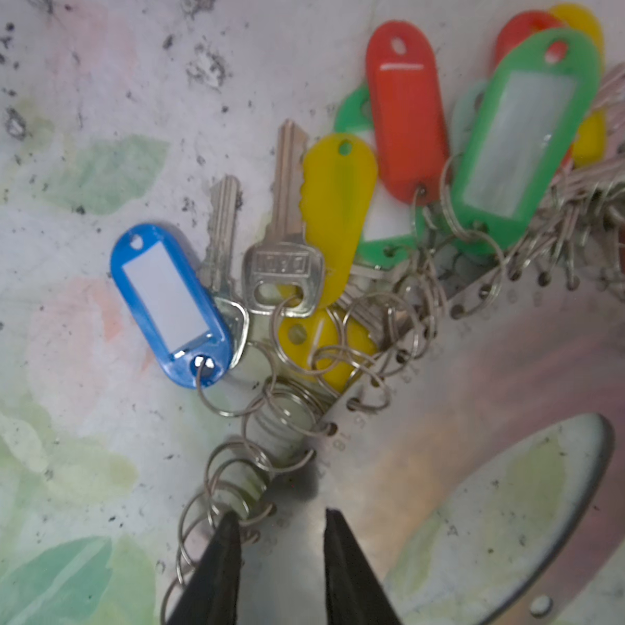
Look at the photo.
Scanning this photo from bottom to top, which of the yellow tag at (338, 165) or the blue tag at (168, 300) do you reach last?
The yellow tag.
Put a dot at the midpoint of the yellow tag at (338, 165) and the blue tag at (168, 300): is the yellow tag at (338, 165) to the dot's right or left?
Right.
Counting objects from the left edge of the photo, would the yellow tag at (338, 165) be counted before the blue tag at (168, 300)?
No.
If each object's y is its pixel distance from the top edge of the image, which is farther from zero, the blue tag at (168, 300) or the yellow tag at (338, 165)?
The blue tag.
